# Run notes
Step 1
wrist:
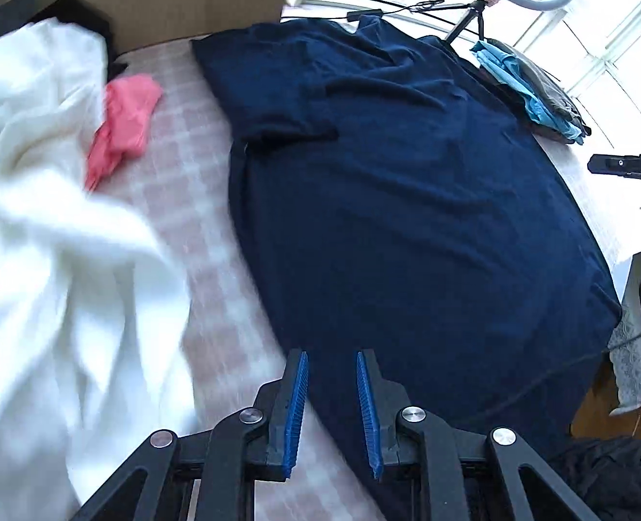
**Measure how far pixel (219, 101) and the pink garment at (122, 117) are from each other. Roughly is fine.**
Approximately 0.10m.

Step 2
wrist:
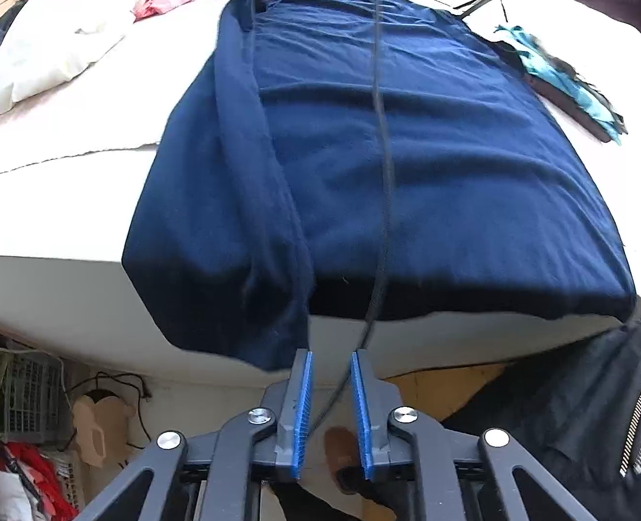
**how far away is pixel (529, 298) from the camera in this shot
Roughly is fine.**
0.15m, roughly.

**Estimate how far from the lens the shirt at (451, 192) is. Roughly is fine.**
About 0.16m from the camera.

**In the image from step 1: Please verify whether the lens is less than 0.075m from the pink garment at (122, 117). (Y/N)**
N

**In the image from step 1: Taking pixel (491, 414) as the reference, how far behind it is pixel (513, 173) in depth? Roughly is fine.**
Pixel (513, 173) is 0.14m farther back.

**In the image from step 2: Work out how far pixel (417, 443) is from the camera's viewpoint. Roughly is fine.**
Maybe 0.06m.

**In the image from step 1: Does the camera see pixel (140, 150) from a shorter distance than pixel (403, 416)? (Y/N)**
N

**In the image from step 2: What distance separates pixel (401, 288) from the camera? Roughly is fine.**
Approximately 0.14m.

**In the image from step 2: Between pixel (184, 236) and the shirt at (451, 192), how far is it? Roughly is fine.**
About 0.15m.

